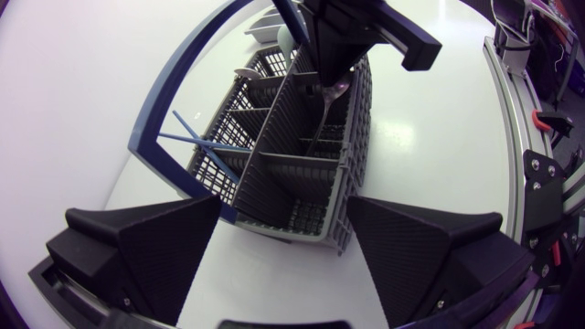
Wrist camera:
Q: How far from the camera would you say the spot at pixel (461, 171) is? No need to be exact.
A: 7 in
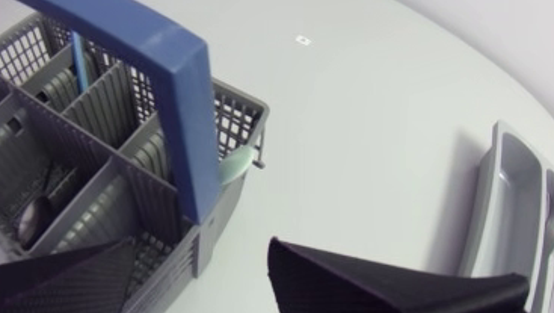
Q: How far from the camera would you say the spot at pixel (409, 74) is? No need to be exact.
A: 18 in
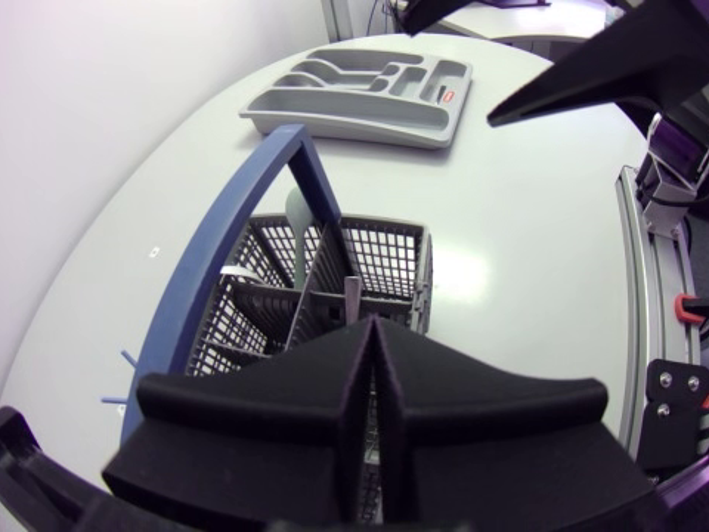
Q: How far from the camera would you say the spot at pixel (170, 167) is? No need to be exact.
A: 22 in
